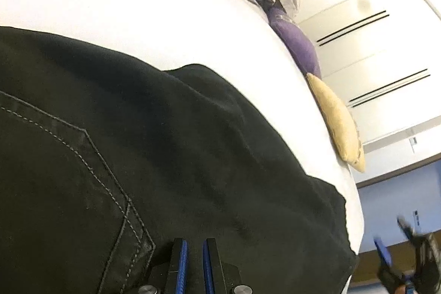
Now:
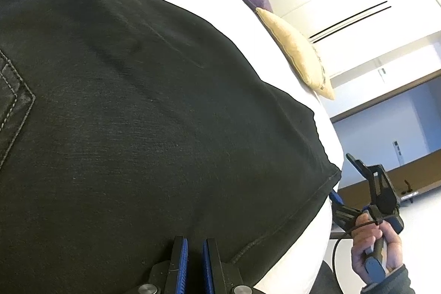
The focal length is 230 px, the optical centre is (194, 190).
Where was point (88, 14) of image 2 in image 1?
[200, 75]
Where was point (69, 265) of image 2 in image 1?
on the gripper
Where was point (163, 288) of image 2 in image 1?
on the gripper
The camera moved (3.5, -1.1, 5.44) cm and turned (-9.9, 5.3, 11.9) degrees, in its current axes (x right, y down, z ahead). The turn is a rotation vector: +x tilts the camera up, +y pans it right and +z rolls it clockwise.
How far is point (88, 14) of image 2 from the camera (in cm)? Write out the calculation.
In image 1: (200, 75)
Lens distortion: too large to triangulate
Depth ≈ 10.5 cm
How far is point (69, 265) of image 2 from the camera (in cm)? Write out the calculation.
In image 1: it moves with the camera, so can't triangulate
Depth ≈ 7.8 cm
